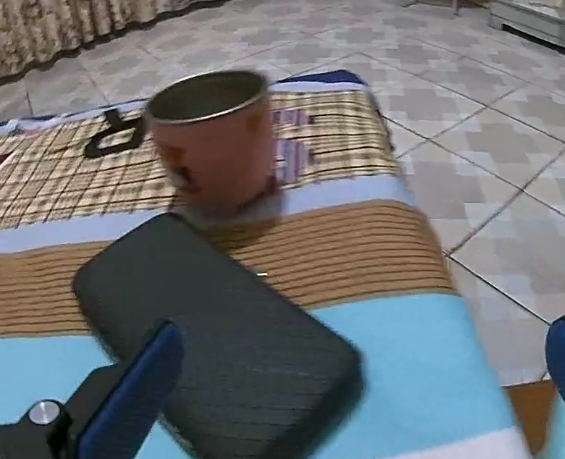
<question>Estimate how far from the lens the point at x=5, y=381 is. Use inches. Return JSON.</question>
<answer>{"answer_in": 7.9}</answer>
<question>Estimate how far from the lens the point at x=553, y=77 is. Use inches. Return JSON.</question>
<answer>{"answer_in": 55.1}</answer>
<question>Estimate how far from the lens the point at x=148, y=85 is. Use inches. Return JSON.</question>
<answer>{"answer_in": 64.0}</answer>
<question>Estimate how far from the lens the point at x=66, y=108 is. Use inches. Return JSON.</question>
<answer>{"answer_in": 62.6}</answer>
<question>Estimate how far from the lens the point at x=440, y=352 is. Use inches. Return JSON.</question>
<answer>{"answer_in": 7.5}</answer>
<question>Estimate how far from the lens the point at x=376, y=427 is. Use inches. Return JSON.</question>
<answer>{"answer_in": 6.7}</answer>
